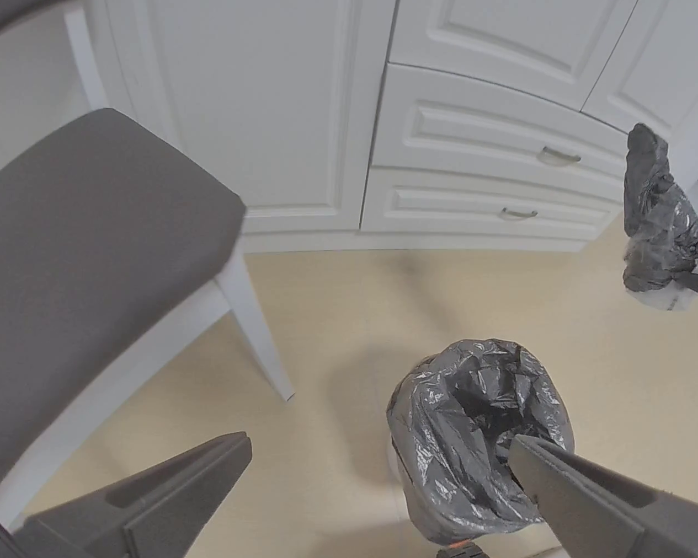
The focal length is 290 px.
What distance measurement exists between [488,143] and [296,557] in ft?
2.670

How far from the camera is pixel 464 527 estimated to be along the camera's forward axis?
8.34 inches

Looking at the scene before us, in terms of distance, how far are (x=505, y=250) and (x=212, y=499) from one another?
89.8cm

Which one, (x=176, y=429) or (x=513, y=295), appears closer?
(x=176, y=429)

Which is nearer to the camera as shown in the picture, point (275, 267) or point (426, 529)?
point (426, 529)

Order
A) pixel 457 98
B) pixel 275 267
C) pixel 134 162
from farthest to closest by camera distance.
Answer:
1. pixel 275 267
2. pixel 457 98
3. pixel 134 162

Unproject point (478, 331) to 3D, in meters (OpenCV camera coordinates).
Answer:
(0.303, 0.121, 0.625)

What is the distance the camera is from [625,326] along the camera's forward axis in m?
0.657

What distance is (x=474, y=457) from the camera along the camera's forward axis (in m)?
0.250

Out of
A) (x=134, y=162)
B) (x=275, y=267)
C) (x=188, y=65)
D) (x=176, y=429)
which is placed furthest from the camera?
(x=275, y=267)

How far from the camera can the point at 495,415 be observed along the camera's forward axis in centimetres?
33.6

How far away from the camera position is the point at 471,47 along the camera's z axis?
1.129 feet

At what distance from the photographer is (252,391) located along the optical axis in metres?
0.515

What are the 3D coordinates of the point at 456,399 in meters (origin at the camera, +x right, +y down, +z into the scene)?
(0.137, 0.154, 0.331)

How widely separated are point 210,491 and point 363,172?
21.36 inches

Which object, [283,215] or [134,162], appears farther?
[283,215]

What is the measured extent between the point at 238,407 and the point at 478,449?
425 millimetres

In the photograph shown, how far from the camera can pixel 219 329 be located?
0.588 meters

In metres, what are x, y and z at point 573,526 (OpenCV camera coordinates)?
(0.055, 0.061, 0.042)

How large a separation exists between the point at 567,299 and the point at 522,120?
55.3 centimetres

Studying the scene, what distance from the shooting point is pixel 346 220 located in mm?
637

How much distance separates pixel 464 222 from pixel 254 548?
31.86 inches

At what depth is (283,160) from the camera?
0.498m
